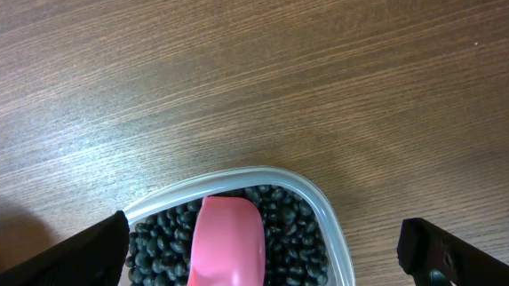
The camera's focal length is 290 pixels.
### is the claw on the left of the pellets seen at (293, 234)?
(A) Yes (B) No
A

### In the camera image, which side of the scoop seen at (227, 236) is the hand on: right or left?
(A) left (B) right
B

